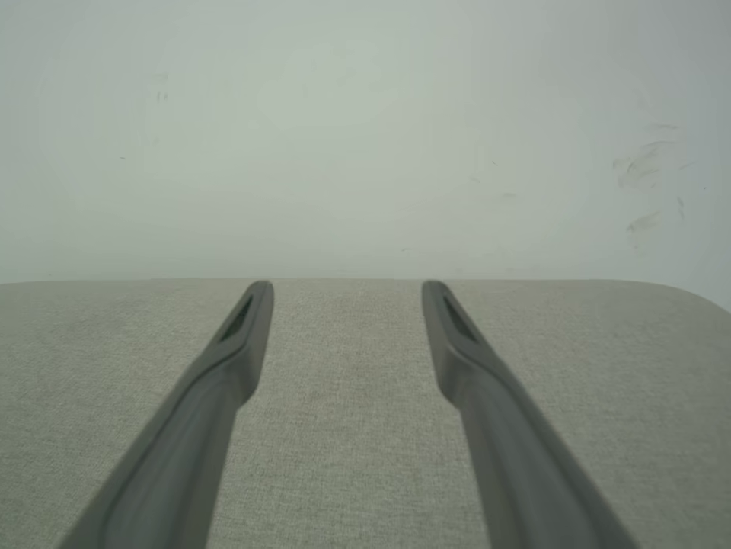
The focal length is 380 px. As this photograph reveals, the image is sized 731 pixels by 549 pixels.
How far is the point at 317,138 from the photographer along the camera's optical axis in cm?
57.4

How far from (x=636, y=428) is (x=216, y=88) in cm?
64.7

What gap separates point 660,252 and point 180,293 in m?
0.719

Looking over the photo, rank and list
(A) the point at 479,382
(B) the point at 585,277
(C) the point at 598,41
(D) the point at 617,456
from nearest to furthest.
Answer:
(A) the point at 479,382 → (D) the point at 617,456 → (C) the point at 598,41 → (B) the point at 585,277

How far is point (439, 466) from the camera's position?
0.771 feet

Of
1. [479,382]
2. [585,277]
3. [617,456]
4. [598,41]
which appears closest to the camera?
[479,382]

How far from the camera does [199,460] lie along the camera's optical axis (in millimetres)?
63

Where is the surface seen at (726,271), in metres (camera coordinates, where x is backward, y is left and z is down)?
(-0.597, -0.577, -0.004)

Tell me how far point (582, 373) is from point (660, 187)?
414 millimetres

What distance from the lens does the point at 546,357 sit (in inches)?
12.84

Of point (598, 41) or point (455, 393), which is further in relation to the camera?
point (598, 41)

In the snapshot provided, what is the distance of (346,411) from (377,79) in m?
0.463

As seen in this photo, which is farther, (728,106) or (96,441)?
(728,106)

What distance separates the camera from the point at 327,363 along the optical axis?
32.1cm

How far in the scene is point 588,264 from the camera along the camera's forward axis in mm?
616

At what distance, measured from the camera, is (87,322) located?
402 mm

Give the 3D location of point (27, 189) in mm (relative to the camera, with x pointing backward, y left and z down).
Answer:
(-661, 653, -164)

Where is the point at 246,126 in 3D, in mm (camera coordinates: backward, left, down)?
(-576, 188, -235)

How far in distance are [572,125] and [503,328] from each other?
0.349m

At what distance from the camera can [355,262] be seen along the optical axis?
0.656 m

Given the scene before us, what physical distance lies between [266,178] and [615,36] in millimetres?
529

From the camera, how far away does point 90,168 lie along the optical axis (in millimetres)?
632

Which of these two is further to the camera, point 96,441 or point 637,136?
point 637,136
